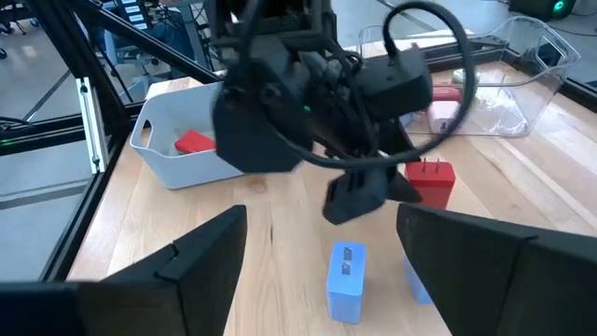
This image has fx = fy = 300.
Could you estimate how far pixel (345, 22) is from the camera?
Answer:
318.6 centimetres.
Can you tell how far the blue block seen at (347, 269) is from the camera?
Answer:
24.2 centimetres.
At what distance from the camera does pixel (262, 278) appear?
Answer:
30.4 centimetres.
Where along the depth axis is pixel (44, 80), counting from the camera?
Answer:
301.8 centimetres.
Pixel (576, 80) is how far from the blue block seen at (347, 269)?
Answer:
49.7 centimetres.
